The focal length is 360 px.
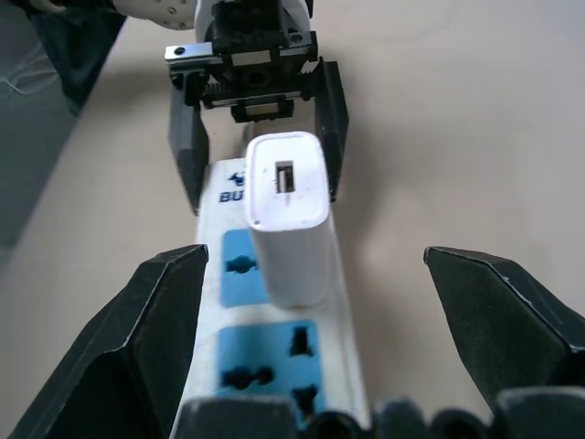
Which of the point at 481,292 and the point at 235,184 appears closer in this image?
the point at 481,292

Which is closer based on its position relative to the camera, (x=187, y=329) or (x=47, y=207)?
(x=187, y=329)

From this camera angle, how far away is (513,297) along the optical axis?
0.225 ft

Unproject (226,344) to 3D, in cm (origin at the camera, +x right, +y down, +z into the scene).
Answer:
(-2.0, 4.0, 11.5)

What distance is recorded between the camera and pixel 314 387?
106 mm

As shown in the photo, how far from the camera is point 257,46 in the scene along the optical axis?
6.62 inches

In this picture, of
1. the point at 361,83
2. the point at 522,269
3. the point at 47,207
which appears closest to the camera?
the point at 522,269

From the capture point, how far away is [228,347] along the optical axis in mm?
114

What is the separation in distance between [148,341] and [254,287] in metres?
0.067

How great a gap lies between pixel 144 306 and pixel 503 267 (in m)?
0.072

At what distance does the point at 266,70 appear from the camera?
0.612 feet

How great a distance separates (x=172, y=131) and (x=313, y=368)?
0.403 feet

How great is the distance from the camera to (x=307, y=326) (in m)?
0.118

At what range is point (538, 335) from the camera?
6.2 cm

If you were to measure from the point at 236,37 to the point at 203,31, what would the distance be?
0.036 m

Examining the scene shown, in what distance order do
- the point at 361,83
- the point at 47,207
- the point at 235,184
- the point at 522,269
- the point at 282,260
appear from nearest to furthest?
the point at 522,269 < the point at 282,260 < the point at 235,184 < the point at 47,207 < the point at 361,83

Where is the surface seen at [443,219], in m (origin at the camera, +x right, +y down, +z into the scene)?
(0.078, 0.000, 0.182)

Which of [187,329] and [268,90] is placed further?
[268,90]

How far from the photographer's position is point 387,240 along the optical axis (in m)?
0.174

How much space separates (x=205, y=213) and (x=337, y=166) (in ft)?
0.204

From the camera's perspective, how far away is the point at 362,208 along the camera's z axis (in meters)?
0.187

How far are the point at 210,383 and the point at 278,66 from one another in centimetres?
15.1

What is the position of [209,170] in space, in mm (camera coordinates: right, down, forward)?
(-37, -23, 171)
